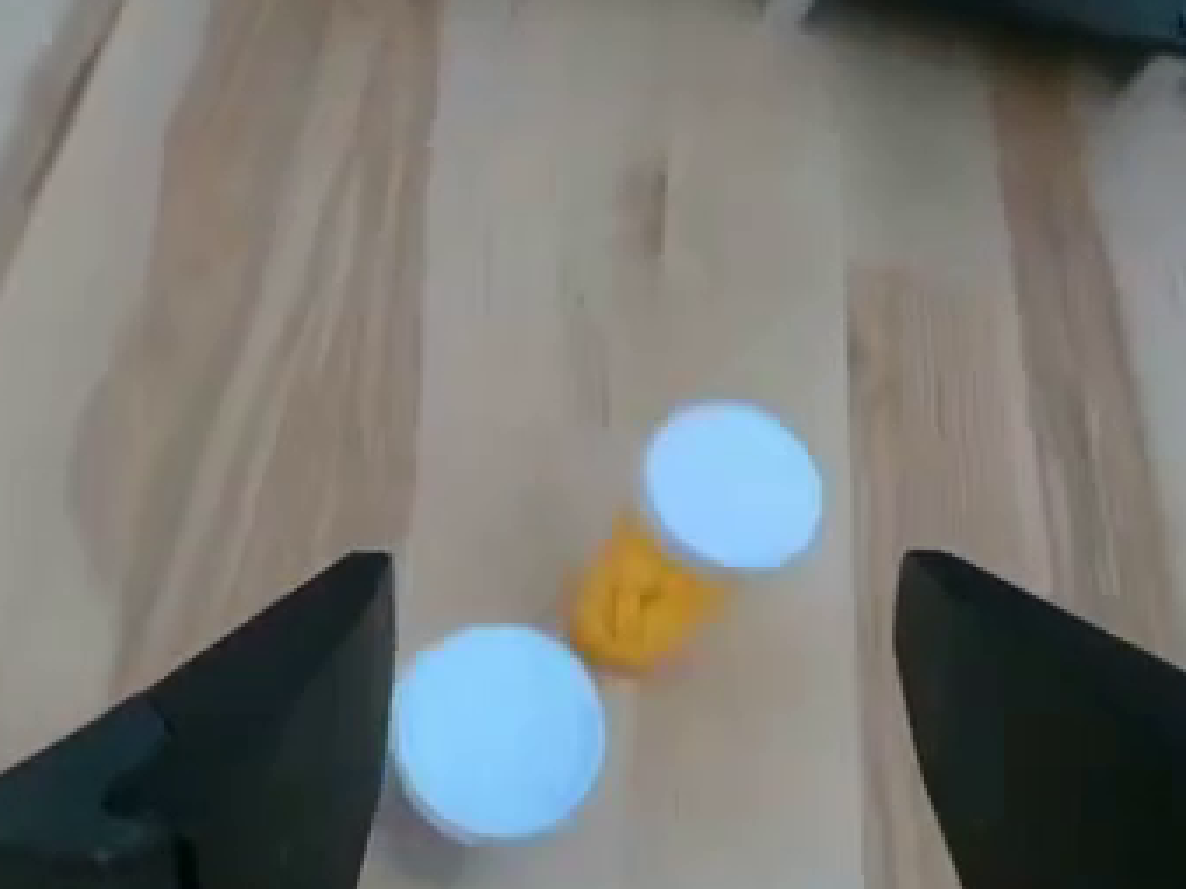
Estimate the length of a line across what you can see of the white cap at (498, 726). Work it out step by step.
True size ~ 2.5 cm
Edge pixels: (498, 628), (498, 838)
Size in pixels = 838 - 628 = 210 px
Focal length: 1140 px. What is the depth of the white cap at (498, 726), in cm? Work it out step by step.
Distance = focal length * true size / size in pixels = 1140 * 2.5 / 210 = 13.6 cm
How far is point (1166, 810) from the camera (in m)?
0.061
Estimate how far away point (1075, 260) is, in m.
0.281
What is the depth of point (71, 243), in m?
0.232
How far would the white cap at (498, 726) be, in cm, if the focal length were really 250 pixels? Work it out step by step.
Distance = focal length * true size / size in pixels = 250 * 2.5 / 210 = 3.0 cm
